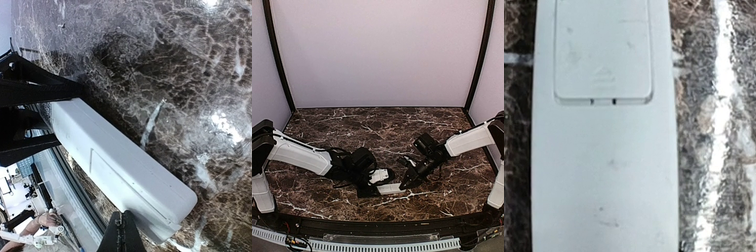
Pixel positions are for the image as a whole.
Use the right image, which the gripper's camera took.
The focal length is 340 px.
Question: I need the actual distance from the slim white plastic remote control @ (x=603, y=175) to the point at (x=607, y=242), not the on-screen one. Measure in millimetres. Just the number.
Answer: 16

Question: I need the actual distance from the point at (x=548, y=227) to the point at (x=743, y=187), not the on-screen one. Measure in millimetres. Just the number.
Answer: 65

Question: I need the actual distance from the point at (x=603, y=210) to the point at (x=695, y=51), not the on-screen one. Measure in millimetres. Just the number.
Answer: 60

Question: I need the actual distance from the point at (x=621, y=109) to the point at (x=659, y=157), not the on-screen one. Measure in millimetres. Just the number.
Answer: 15

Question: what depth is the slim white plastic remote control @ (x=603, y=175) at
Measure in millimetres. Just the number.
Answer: 77

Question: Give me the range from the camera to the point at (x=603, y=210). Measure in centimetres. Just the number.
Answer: 7.6

